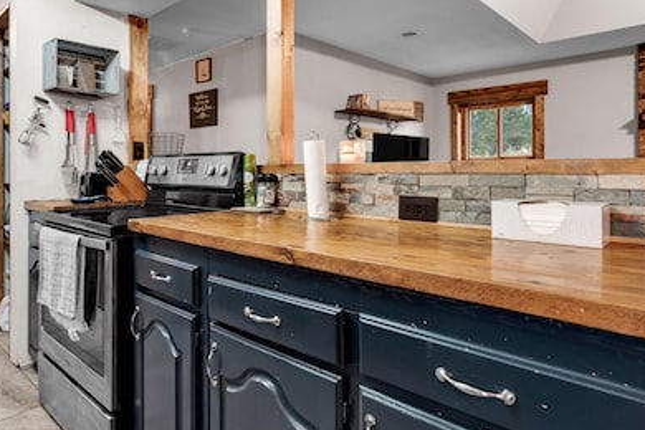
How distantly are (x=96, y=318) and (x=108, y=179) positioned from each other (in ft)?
3.46

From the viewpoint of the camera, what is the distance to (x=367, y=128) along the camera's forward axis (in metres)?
4.55

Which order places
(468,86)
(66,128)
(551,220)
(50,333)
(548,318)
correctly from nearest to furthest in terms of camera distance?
1. (548,318)
2. (551,220)
3. (50,333)
4. (66,128)
5. (468,86)

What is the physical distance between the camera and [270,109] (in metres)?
1.89

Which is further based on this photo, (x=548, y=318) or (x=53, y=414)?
(x=53, y=414)

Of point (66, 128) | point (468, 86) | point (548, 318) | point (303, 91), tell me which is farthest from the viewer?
point (468, 86)

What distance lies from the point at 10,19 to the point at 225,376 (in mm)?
2282

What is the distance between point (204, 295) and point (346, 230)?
43 centimetres

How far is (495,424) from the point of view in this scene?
0.75 m

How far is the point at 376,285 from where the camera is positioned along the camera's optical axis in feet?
2.89

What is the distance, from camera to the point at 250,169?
1.98 metres

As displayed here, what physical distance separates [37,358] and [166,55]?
316 cm

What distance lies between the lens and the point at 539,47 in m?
3.98

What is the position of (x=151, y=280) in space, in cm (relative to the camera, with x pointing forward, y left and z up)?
(136, 53, -20)

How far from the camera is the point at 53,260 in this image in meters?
1.64

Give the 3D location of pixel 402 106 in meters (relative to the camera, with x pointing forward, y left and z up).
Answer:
(4.64, -0.77, 1.10)

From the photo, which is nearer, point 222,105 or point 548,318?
point 548,318

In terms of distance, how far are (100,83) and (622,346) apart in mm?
2603

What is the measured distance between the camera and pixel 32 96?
219cm

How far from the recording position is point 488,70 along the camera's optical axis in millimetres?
4926

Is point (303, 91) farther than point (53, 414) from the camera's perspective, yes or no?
Yes

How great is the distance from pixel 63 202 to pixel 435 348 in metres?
2.09

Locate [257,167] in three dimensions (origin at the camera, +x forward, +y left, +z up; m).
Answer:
(1.99, 0.30, 0.21)
